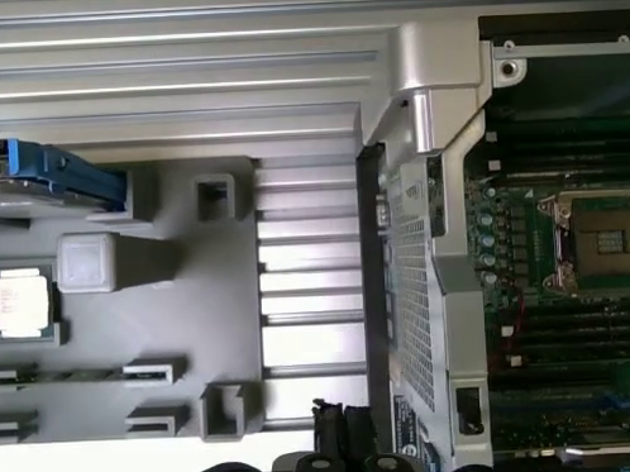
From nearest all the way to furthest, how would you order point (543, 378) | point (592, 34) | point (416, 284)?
point (592, 34) < point (416, 284) < point (543, 378)

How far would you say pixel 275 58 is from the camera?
0.383 m

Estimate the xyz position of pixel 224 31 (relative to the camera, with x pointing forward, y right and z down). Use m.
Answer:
(0.383, -0.070, -0.159)

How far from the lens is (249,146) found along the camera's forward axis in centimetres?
38.0

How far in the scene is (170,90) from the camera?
0.380 m

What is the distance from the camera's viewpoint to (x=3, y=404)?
0.355 m

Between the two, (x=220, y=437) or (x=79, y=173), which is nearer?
(x=79, y=173)

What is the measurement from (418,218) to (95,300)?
0.249 metres

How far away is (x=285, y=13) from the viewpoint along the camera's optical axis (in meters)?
0.385

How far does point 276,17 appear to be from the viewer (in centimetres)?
38.5

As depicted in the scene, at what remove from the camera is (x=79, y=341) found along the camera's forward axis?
361 mm

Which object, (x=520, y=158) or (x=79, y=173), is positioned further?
(x=520, y=158)

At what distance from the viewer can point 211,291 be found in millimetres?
368

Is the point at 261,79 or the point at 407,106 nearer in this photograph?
the point at 407,106

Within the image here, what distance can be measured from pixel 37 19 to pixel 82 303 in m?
0.226

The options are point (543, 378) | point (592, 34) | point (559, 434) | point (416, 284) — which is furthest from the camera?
point (543, 378)

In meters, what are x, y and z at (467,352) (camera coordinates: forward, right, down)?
(0.209, 0.063, 0.049)

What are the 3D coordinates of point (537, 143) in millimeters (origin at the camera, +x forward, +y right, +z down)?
(365, 162, -67)

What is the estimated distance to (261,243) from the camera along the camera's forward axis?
0.377 meters

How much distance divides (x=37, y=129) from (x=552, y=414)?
0.431 m

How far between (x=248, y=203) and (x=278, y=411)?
0.158 metres

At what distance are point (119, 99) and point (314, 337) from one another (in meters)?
0.235

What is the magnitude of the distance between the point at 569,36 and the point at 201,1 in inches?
10.88
